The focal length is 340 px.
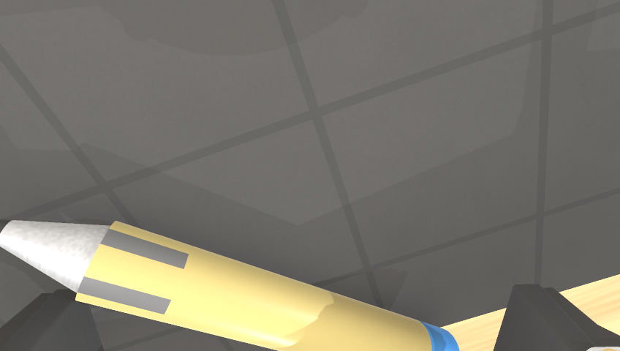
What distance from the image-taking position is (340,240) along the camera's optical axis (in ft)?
0.29

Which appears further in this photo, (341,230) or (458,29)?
(341,230)

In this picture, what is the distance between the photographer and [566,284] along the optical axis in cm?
10.8

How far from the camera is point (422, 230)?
90 mm

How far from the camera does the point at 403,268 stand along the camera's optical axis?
0.317 ft

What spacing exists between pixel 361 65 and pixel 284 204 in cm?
3.6

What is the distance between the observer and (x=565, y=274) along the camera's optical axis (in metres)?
0.10

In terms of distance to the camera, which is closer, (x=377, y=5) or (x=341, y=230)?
(x=377, y=5)

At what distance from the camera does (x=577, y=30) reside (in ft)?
0.22

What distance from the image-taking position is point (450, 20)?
0.07 m

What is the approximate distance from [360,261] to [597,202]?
0.215 feet

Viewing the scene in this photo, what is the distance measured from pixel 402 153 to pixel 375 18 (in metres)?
0.03

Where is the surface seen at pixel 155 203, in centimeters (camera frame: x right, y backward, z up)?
(-3.5, -7.8, -0.6)

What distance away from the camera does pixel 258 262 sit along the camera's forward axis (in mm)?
90

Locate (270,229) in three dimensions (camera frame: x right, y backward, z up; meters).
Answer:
(-0.010, -0.085, -0.014)

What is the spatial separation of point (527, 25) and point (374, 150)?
3.8 centimetres
